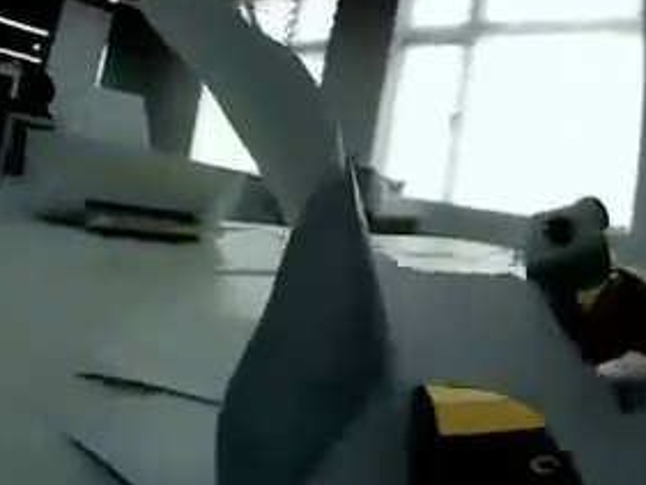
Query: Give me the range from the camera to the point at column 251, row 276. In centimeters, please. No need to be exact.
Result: 68 cm
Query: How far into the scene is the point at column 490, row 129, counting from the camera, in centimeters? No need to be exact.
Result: 275 cm
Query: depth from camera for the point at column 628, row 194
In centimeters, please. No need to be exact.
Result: 216 cm
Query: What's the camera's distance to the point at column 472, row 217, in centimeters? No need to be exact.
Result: 282 cm
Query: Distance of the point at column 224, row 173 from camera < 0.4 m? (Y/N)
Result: N
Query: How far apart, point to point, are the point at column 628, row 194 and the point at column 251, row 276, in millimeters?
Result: 2251 mm
